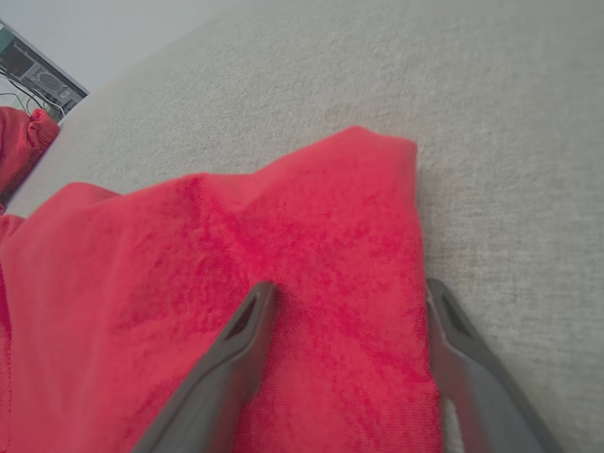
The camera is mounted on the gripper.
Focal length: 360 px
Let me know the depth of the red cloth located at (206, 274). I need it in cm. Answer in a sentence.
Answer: The red cloth located at (206, 274) is at a depth of 10.9 cm.
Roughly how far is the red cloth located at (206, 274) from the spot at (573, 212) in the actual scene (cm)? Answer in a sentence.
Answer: distance from the red cloth located at (206, 274) to the spot at (573, 212) is roughly 9.6 cm
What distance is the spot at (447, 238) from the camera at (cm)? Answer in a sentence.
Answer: In camera coordinates, the spot at (447, 238) has a depth of 8.5 cm.
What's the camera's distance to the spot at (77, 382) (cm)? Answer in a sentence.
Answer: The picture puts the spot at (77, 382) at a depth of 11.7 cm.
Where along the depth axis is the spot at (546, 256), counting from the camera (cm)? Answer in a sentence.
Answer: Looking through the camera, the spot at (546, 256) is about 7.0 cm away.
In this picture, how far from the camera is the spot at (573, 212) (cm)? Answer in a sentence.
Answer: In this image, the depth of the spot at (573, 212) is roughly 7.1 cm.
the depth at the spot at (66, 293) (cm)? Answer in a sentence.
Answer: From the lens, the spot at (66, 293) is about 12.0 cm away.
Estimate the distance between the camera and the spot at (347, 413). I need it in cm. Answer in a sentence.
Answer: The spot at (347, 413) is at a depth of 7.6 cm.
